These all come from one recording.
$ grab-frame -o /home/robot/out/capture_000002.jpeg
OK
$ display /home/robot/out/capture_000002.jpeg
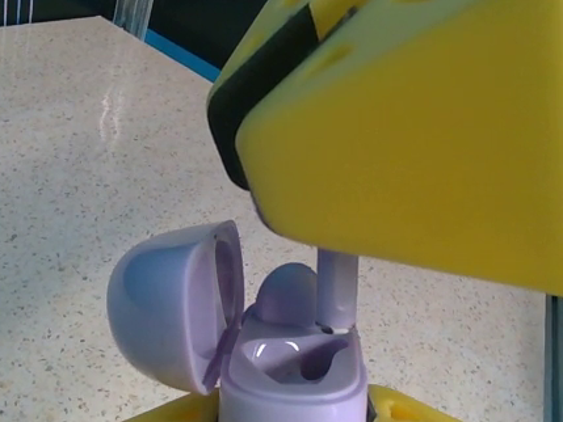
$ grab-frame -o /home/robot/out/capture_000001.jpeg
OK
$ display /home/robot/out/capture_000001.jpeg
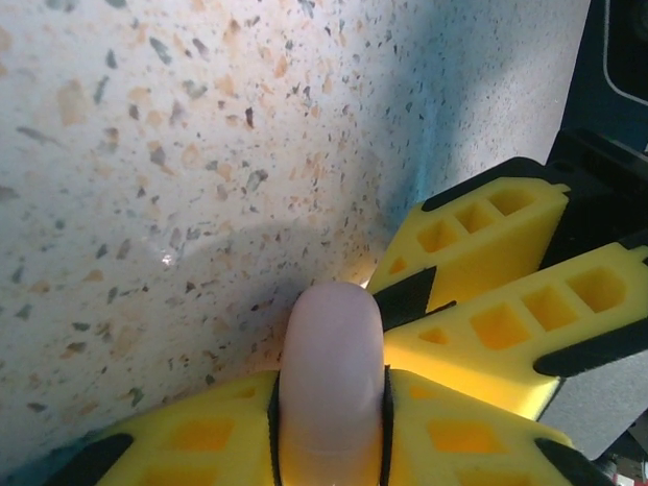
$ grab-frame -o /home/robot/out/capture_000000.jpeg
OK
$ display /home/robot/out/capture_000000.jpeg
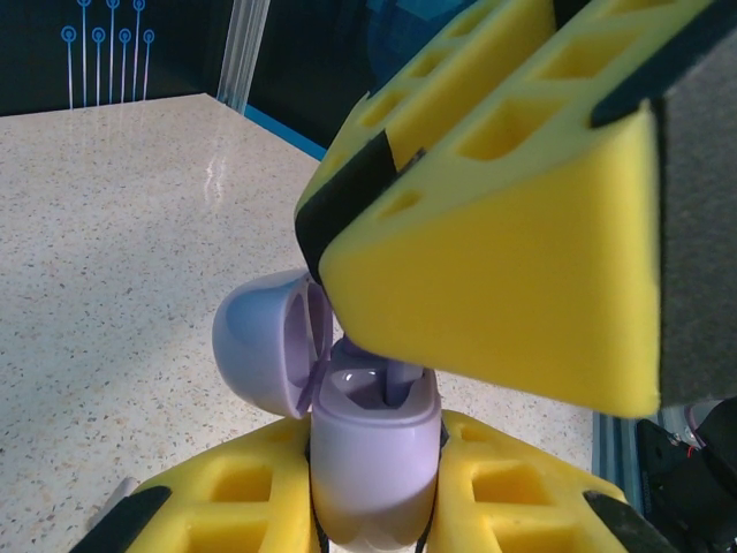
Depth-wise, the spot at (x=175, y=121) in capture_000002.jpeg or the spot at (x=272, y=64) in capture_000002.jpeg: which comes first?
The spot at (x=272, y=64) in capture_000002.jpeg is in front.
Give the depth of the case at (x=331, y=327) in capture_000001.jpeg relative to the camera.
Approximately 76 mm.
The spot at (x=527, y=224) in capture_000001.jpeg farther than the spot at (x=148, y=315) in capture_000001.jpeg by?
The spot at (x=527, y=224) in capture_000001.jpeg is farther by 42 mm.
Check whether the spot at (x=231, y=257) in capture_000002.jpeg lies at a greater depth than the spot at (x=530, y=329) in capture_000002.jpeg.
no
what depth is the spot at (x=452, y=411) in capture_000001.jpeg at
It's about 70 mm away.
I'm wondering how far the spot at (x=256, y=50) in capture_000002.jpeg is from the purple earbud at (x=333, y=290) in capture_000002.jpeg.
Estimated: 37 mm.
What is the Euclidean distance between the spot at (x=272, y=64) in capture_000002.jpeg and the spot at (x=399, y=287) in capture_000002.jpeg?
The distance is about 446 mm.
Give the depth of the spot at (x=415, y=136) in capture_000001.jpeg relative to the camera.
That's 141 mm.
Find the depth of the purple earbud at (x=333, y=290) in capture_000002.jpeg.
76 mm.
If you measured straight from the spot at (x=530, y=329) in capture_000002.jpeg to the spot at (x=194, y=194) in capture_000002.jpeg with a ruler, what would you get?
Somewhere around 370 mm.
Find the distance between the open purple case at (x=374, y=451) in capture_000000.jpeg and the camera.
The camera is 61 mm from the open purple case at (x=374, y=451) in capture_000000.jpeg.
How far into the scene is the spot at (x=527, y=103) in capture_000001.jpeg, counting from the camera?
The spot at (x=527, y=103) in capture_000001.jpeg sits about 298 mm away.
